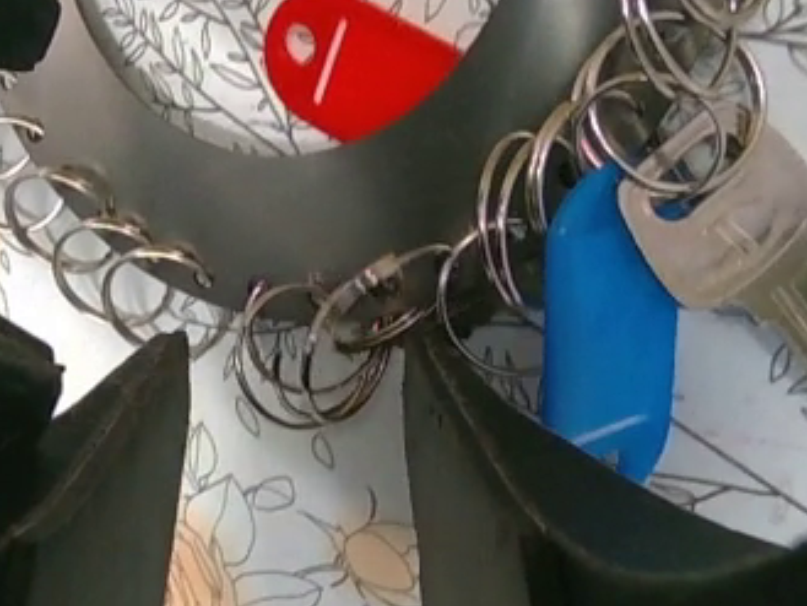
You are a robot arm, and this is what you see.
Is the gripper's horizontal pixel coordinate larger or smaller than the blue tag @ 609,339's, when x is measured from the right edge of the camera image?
Larger.
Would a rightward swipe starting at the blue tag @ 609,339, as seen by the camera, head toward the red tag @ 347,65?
No.
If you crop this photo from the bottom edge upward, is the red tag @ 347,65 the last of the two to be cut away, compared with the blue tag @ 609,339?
Yes.
